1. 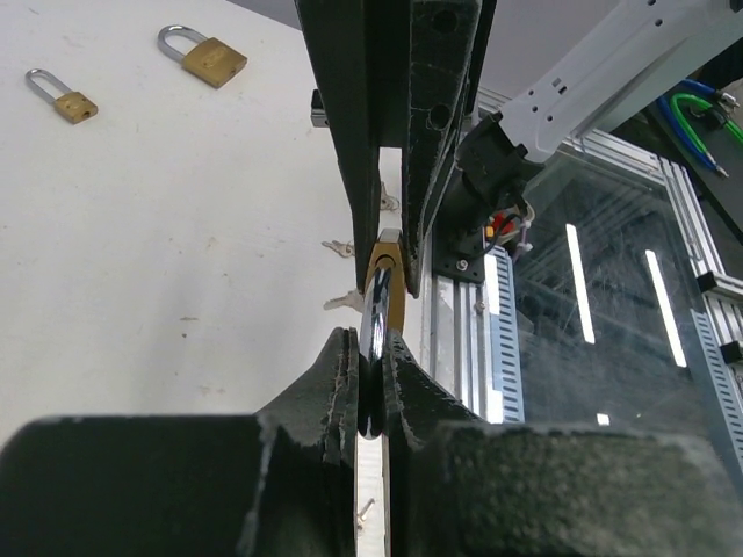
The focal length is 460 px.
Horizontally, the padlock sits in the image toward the left.
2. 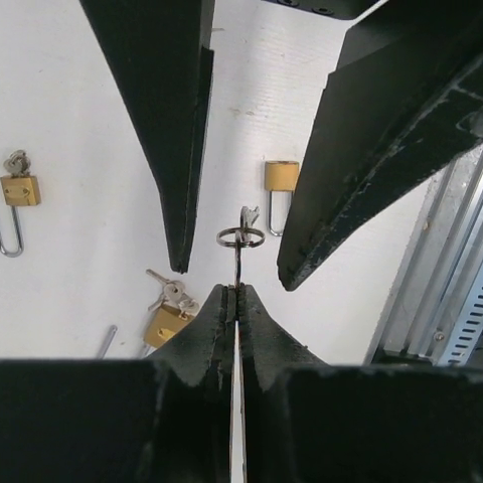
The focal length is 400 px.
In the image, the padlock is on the left.
